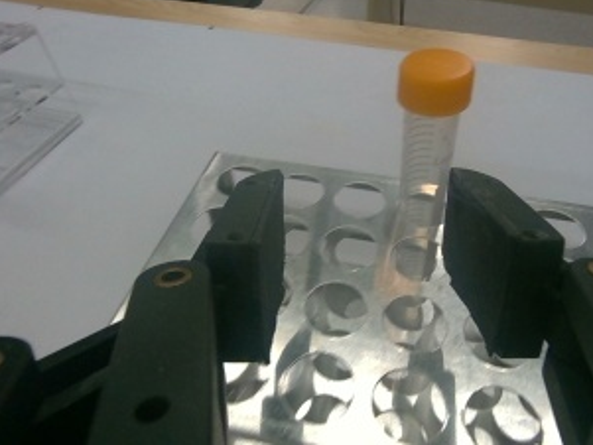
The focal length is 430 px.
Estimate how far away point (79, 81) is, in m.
0.354
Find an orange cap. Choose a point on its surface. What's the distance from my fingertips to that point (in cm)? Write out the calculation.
Where the fingertips would meet: pixel (368, 233), depth ≈ 11.2 cm
Orange cap: pixel (434, 69), depth ≈ 11.6 cm
Ahead = object depth - fingertip depth = 11.6 - 11.2 = 0.4 cm
Right of the fingertips ≈ 1.8 cm
Down from the fingertips ≈ -4.4 cm
Total distance = √(ahead² + right² + down²) = √(0.4² + 1.8² + (-4.4)²) = 4.8 cm
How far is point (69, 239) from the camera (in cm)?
23.9
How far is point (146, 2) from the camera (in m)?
0.517
